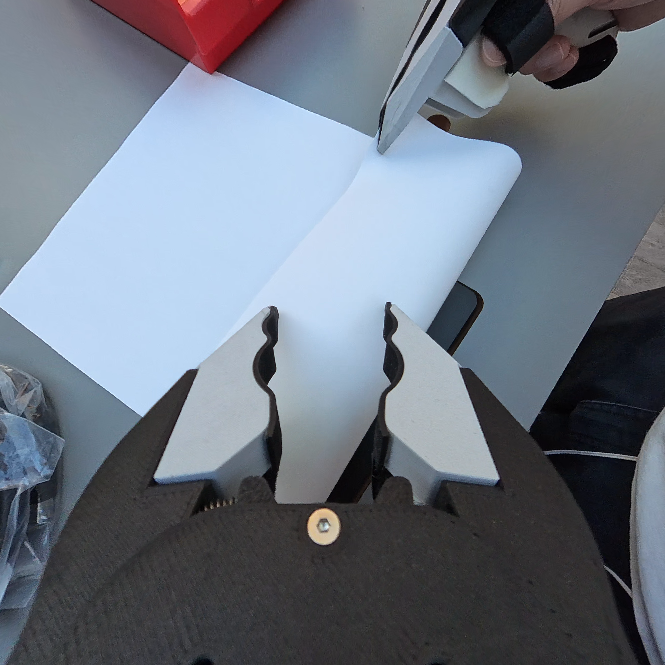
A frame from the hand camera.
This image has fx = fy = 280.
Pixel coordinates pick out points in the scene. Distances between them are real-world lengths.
How far is pixel [537, 336] located from pixel [92, 67]?
=> ~18.6 in
Estimate how far from the lens pixel [92, 67] is.
=> ~11.0 in
Need depth of pixel [229, 204] from the camera.
=> ~9.1 in
Say which is nearer to the lens: pixel [517, 647] or pixel [537, 336].
=> pixel [517, 647]
Please report the distance between the lens and pixel [396, 321].
=> ~4.7 in
If you stretched a string from pixel [596, 63] straight to pixel [517, 647], how long would it be?
=> ~11.5 in
Is distance camera to pixel [596, 63] smaller than 20 in? Yes or no?
=> yes
If you stretched a string from pixel [558, 40] straight to pixel [396, 321], how long would it be?
=> ~7.9 in
